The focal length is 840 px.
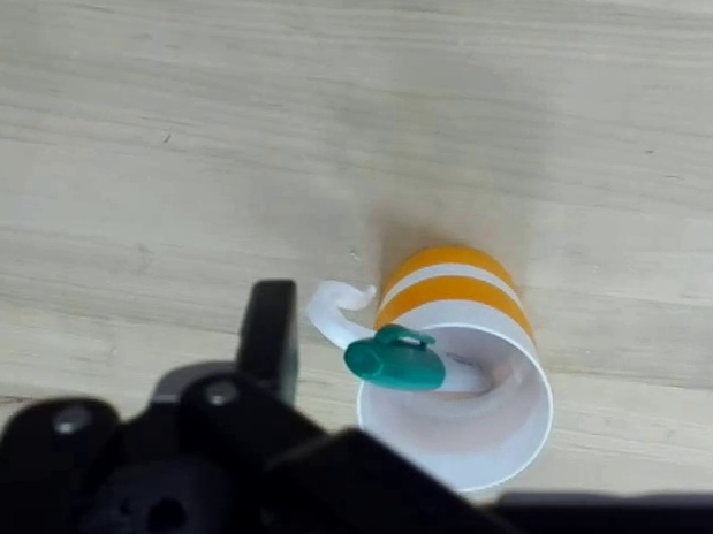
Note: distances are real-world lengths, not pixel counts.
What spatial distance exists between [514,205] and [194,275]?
0.15 metres

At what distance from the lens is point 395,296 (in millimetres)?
352

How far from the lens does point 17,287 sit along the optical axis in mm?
408

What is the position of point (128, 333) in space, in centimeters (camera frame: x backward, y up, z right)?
(-41.2, -3.2, -11.0)

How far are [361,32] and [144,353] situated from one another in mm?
188

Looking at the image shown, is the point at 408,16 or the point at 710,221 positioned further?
the point at 710,221

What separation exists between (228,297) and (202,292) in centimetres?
1.3

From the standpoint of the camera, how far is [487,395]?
14.72 inches

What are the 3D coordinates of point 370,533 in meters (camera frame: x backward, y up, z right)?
(-0.084, -0.026, 0.001)

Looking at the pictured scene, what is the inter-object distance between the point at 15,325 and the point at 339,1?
222mm

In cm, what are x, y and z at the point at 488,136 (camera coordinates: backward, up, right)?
(-35.9, 5.6, 5.7)

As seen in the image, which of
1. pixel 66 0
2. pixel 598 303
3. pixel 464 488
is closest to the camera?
pixel 464 488

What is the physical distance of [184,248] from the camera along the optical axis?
0.39 meters

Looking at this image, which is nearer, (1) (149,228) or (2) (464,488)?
(2) (464,488)

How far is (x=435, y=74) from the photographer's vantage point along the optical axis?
350 millimetres

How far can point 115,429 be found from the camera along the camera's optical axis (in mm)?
110

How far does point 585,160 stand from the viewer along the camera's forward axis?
1.182 feet

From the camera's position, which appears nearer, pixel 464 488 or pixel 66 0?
pixel 464 488

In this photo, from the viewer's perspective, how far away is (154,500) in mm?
114

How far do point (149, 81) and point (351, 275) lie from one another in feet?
0.41

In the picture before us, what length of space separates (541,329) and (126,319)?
0.649 feet

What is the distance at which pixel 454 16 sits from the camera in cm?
34.0

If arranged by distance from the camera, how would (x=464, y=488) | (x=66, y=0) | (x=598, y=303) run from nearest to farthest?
(x=464, y=488), (x=66, y=0), (x=598, y=303)
